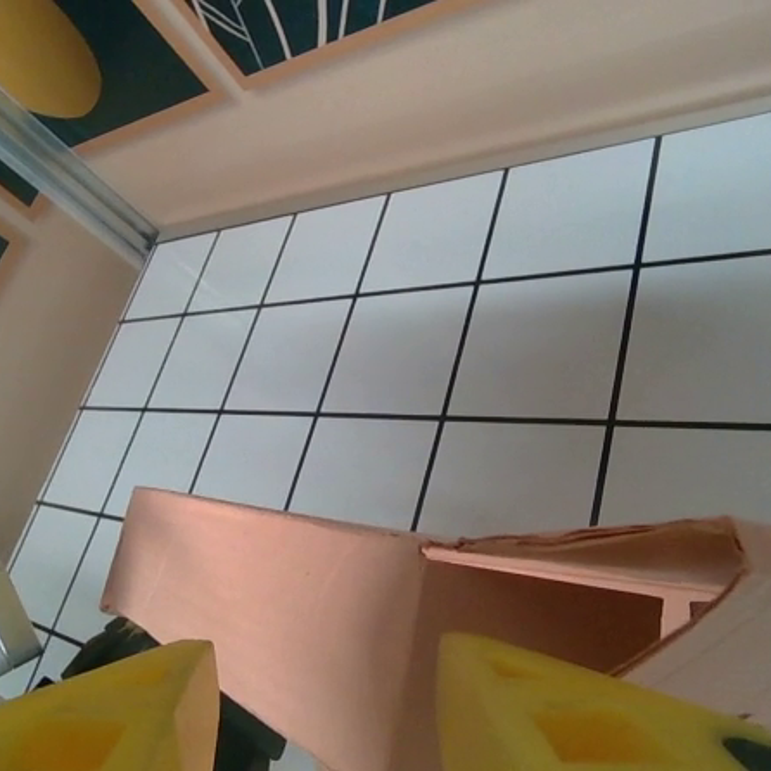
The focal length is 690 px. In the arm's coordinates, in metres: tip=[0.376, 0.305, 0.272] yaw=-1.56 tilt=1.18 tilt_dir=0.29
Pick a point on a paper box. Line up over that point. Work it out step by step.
Paper box: pixel (325, 614)
Going straight down, the gripper lands at: (379, 695)
Offset right in the image ≈ -0.012 m
Offset up in the image ≈ 0.016 m
Image right, in the arm's axes = (cos(yaw), sin(yaw)) = (cos(-1.56), sin(-1.56)) = (0.011, -1.000)
Image up, in the arm's axes = (-sin(yaw), cos(yaw)) = (1.000, 0.011)
Move = offset right × image right + offset up × image up = -0.012 × (0.011, -1.000) + 0.016 × (1.000, 0.011) = (0.016, 0.012) m
Target = tip + move = (0.376, 0.305) + (0.016, 0.012) = (0.392, 0.317) m
Distance to move = √(0.016² + 0.012²) = 0.02000 m
Lined up to begin with (within 0.02 m)? 0.02000 ≥ 0.02, so no
